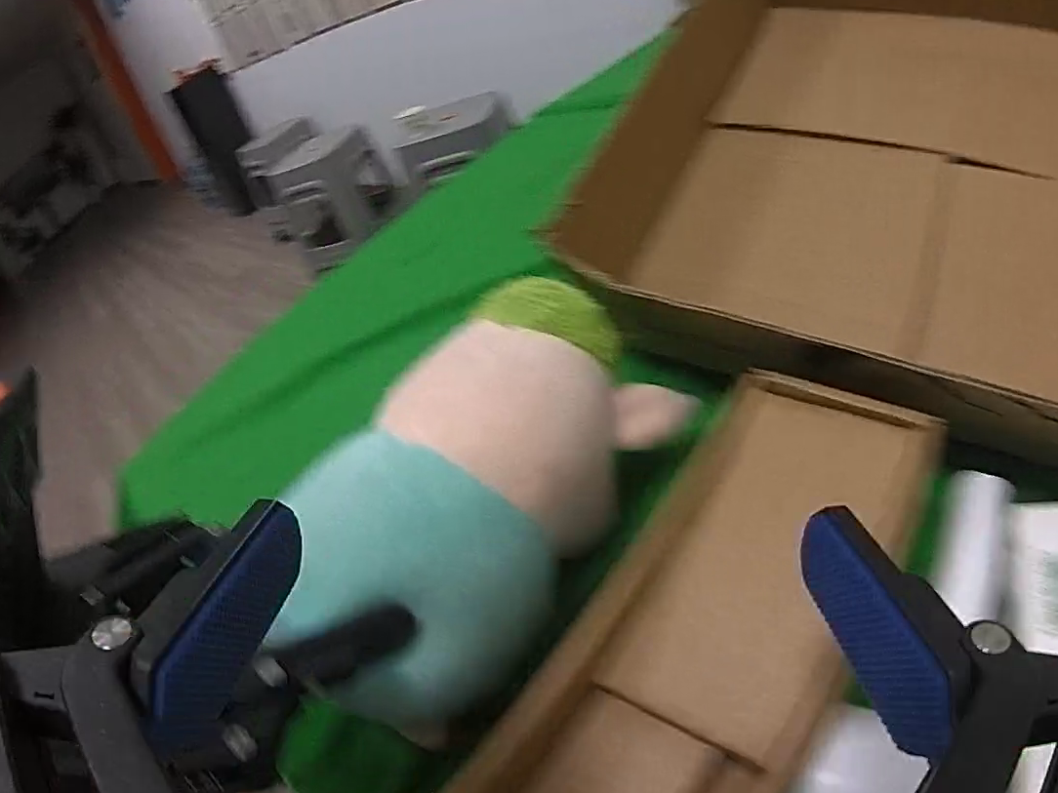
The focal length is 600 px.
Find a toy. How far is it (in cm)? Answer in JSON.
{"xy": [481, 474], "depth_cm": 19.5}
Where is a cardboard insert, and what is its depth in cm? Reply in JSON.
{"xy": [1007, 192], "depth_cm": 25.8}
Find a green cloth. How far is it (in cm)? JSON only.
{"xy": [307, 382], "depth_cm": 43.6}
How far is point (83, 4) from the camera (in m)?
3.71
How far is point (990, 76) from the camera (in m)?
0.29
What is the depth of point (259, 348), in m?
0.50
